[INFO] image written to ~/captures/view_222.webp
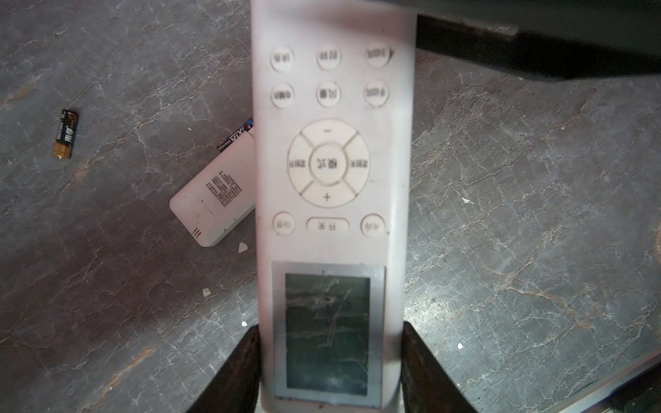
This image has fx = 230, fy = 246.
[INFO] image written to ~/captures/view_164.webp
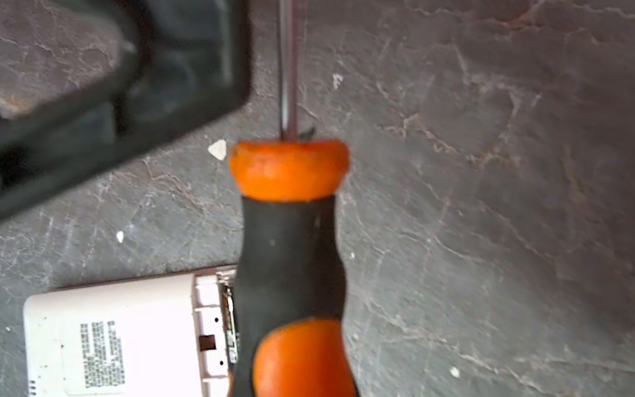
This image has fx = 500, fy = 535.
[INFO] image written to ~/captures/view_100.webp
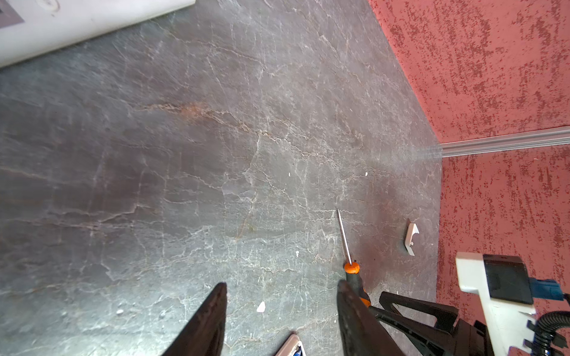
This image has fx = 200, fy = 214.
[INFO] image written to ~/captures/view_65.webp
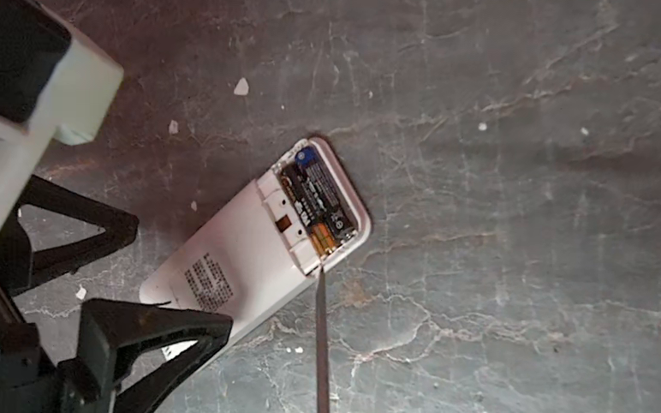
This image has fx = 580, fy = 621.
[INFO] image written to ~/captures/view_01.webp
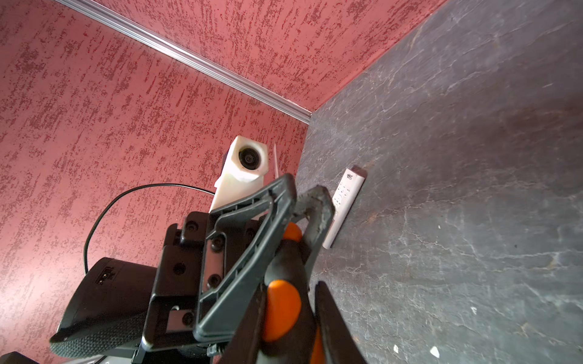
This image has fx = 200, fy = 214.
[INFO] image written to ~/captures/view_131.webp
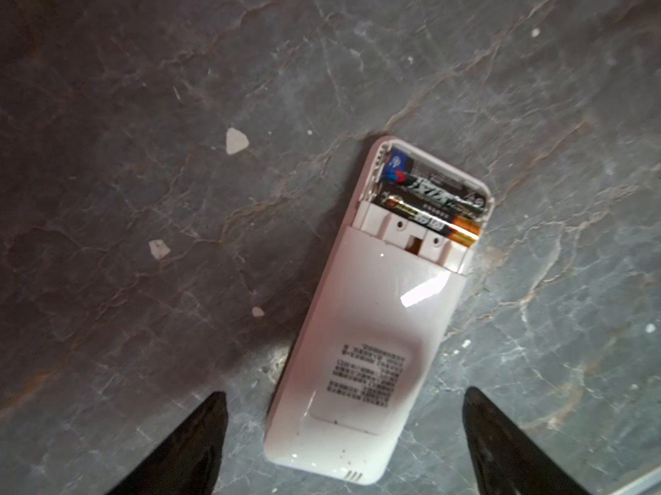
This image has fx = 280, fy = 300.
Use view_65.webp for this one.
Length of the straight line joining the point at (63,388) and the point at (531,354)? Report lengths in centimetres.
approx 17.5 centimeters
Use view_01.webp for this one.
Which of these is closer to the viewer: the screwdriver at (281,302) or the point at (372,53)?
Closer: the screwdriver at (281,302)
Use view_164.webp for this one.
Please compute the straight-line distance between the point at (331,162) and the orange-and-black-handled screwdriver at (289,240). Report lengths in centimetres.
Roughly 1.3 centimeters in a straight line.
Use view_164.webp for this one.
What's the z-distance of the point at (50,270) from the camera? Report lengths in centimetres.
About 24.5 centimeters from the camera.
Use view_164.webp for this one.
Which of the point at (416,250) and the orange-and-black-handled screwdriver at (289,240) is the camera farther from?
I'd go with the point at (416,250).
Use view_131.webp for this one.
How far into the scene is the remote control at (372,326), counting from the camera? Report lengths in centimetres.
Depth: 10.6 centimeters.
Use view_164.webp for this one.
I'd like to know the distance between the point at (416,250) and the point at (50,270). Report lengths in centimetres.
About 18.0 centimeters.
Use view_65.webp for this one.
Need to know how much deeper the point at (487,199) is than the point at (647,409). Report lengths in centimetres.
Roughly 3.5 centimeters.
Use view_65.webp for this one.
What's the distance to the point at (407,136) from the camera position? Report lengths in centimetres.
About 26.1 centimeters from the camera.
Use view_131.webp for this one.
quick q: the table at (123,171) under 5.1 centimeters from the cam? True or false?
False
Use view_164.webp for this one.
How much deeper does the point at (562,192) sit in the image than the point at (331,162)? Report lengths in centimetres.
My estimate is 10.5 centimeters.
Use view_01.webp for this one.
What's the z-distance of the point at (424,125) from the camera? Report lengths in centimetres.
That's 30.6 centimeters.
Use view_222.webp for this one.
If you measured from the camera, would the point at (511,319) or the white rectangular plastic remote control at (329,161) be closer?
Going with the white rectangular plastic remote control at (329,161).
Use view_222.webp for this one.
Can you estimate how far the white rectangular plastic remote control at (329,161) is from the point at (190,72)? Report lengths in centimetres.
It's about 24.3 centimeters.
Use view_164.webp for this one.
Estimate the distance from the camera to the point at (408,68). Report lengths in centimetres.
Roughly 19.6 centimeters.
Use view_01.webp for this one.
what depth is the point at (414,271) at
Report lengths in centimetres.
25.6 centimeters, roughly.
